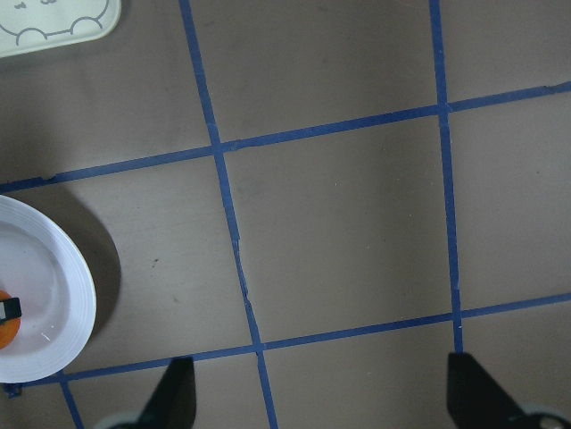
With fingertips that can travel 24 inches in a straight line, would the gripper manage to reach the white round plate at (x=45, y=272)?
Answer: yes
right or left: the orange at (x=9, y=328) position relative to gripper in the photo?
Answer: left
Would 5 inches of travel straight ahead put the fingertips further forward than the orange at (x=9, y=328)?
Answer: no
